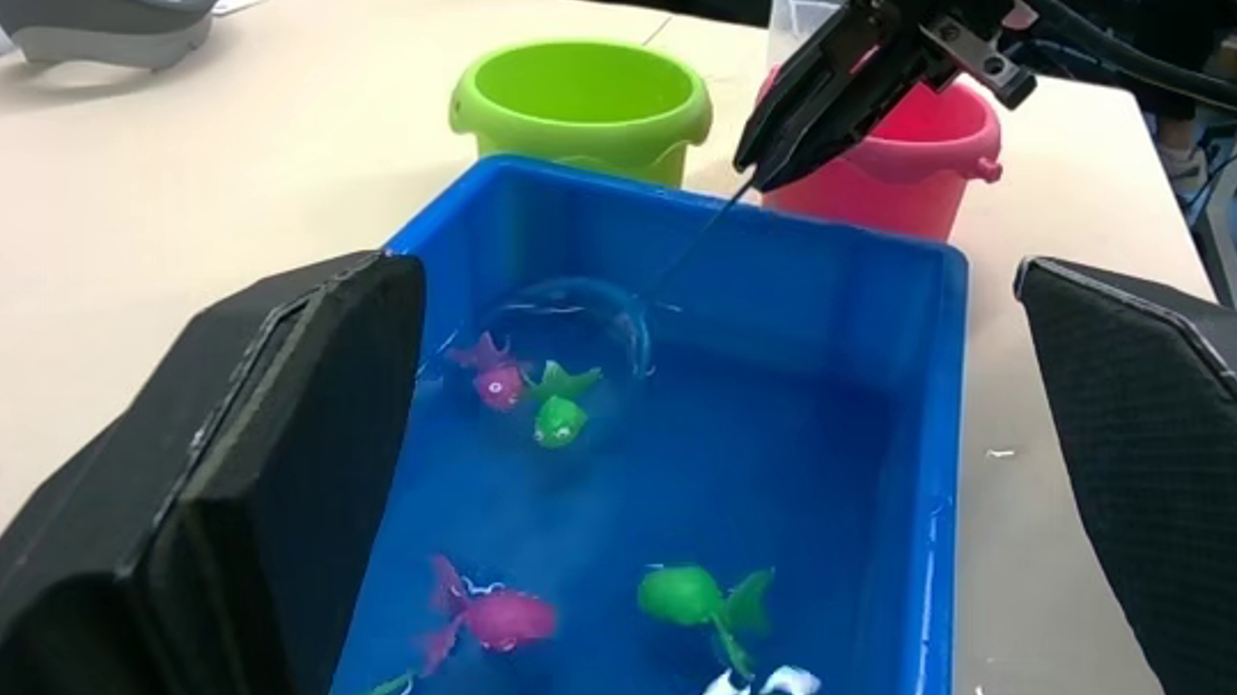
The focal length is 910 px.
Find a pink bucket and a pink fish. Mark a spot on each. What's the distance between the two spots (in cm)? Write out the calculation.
Pink bucket: at (900, 182), depth ≈ 38.2 cm
Pink fish: at (503, 618), depth ≈ 24.1 cm
Offset in the image plane ≈ 18.6 cm
Depth offset = 38.2 - 24.1 = 14.1 cm
Distance = √(offset in the image plane² + depth offset²) = √(18.6² + 14.1²) = 23.3 cm
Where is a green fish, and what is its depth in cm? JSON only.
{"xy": [558, 418], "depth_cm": 31.1}
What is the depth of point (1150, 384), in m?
0.074
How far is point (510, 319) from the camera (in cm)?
36.3
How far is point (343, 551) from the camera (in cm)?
7.3
